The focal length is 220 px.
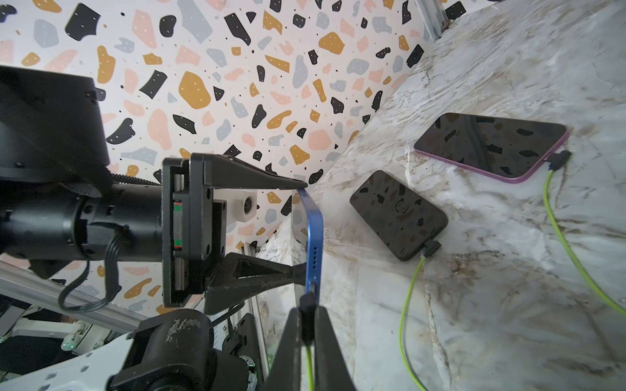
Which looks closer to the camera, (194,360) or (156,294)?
(194,360)

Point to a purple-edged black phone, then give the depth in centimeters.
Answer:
[491,145], 25.1 centimeters

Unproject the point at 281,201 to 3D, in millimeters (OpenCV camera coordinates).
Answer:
(-70, 19, 581)

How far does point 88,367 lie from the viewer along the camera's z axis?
0.214m

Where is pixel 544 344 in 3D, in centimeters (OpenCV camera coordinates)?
(16.0, 9.5, 14.8)

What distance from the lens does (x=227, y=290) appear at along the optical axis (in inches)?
6.40

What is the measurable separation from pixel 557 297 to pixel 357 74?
1.737ft

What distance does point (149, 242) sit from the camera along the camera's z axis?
152 mm

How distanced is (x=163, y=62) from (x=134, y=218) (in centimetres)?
40.8

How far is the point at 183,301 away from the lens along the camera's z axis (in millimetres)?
161

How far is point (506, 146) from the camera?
240 millimetres

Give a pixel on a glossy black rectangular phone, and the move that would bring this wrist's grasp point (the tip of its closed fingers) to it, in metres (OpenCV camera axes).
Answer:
[398,214], offset (0.117, -0.026, 0.190)

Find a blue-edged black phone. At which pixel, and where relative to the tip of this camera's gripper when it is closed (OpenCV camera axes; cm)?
[314, 237], offset (0.2, -3.2, 0.7)

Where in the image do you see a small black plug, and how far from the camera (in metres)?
(307, 301), 0.091 metres

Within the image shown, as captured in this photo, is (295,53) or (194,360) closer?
(194,360)

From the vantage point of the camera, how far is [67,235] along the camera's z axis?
0.471ft

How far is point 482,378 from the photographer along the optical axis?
15.8cm

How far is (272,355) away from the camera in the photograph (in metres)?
0.301

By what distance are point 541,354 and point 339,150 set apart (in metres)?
0.498

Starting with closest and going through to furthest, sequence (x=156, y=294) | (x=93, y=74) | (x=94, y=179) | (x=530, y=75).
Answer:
1. (x=94, y=179)
2. (x=530, y=75)
3. (x=93, y=74)
4. (x=156, y=294)

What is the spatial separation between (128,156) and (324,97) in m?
0.442
